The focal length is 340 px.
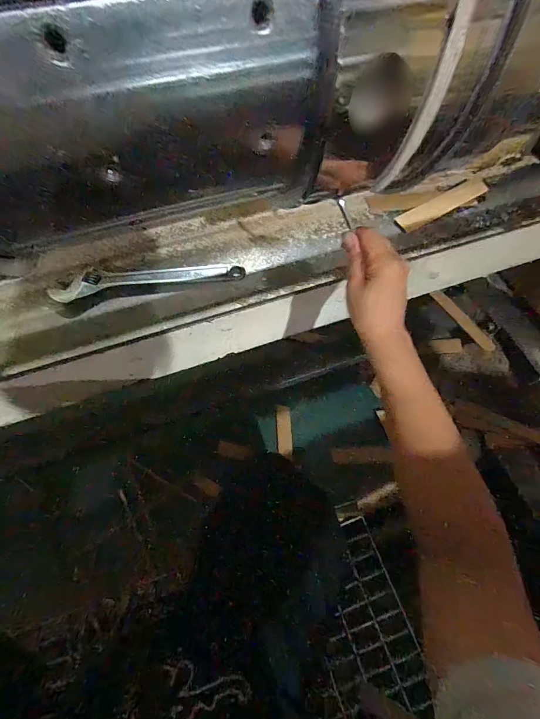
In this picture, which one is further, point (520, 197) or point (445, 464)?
point (520, 197)

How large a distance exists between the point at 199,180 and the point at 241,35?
9.7 cm

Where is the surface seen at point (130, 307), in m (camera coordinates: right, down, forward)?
(-0.212, -0.080, 0.520)

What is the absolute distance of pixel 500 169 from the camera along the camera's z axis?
2.234 ft

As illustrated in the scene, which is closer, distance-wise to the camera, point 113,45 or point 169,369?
point 113,45

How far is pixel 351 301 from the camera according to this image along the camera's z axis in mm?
354

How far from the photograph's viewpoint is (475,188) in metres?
0.63

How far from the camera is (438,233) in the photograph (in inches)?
23.56

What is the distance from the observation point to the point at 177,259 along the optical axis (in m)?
0.57

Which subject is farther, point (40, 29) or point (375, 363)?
point (375, 363)

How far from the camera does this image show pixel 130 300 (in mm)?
521

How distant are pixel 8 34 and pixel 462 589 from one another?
451 millimetres

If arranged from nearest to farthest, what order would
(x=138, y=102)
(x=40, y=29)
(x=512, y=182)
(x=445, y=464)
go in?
(x=40, y=29) → (x=138, y=102) → (x=445, y=464) → (x=512, y=182)

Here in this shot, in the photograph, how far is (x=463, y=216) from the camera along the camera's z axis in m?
0.62

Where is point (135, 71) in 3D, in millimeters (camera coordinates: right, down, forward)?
(-74, -159, 190)

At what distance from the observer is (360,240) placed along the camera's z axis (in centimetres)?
33.9

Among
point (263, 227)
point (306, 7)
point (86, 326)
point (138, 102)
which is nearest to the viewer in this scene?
point (306, 7)

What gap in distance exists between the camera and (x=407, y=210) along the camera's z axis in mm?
616

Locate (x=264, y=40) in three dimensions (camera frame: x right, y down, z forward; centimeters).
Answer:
(-0.3, -17.6, 18.9)

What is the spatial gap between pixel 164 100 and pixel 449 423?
1.159 feet

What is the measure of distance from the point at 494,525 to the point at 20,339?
23.88 inches

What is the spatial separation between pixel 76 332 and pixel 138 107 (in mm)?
380
